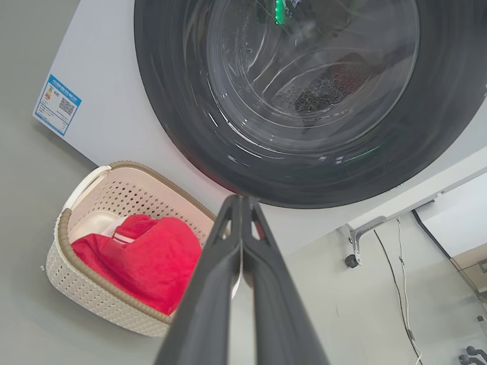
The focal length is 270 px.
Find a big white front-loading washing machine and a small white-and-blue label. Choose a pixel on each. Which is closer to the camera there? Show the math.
Big white front-loading washing machine: pixel (459, 69), depth ≈ 32.9 cm
Small white-and-blue label: pixel (57, 107), depth ≈ 46.3 cm
Comparison: 32.9 < 46.3
Closer: big white front-loading washing machine
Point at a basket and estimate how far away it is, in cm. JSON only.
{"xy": [124, 189], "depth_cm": 46.8}
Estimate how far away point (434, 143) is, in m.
0.36
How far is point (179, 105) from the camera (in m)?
0.42
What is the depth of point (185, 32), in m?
0.38
